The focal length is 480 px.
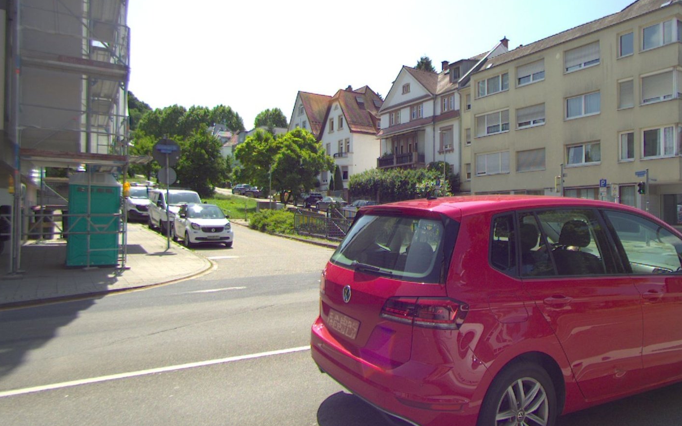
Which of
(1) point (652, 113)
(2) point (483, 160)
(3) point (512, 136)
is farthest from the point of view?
(2) point (483, 160)

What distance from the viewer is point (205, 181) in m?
51.7

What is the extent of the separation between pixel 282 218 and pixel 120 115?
47.9 ft

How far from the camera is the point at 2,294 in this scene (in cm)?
809

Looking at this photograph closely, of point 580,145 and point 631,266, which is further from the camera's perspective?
point 580,145

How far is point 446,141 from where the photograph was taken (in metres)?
44.3

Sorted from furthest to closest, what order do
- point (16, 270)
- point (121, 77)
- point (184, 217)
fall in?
point (184, 217), point (121, 77), point (16, 270)

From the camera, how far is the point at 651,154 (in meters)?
25.6

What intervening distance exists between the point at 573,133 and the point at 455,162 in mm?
13765

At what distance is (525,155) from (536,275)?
108 feet

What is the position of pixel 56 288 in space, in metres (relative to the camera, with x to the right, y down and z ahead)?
(-4.88, 1.25, 8.59)

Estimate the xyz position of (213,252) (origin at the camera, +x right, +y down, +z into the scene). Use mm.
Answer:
(-4024, 1194, 15570)

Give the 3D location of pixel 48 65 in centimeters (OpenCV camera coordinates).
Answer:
(-656, -320, 1114)

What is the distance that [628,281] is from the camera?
3.21 m

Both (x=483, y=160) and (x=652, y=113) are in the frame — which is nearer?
(x=652, y=113)

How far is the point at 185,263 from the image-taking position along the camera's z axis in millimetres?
12548

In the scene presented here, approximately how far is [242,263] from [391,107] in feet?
135

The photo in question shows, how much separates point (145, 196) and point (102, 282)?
1923 centimetres

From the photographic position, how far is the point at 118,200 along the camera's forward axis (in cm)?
1205

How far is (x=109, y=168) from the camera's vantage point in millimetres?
13702

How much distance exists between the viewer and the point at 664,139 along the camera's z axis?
2528cm

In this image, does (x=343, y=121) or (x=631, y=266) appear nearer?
(x=631, y=266)

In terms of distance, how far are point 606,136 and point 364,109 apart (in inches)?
1468
